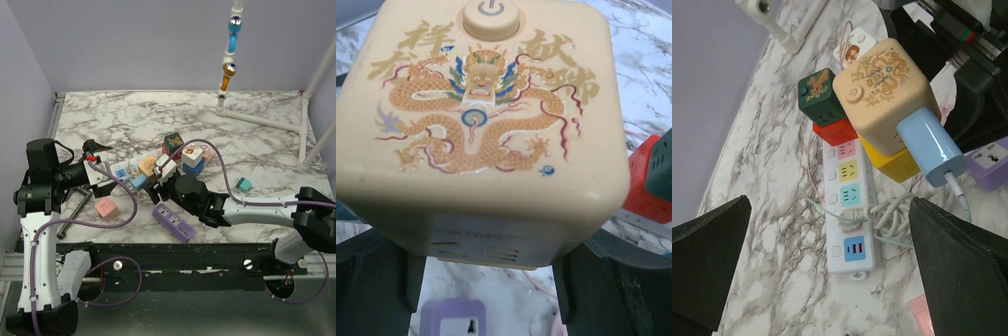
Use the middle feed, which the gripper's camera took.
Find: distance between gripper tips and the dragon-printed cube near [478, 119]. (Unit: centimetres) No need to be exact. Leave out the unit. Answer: 11
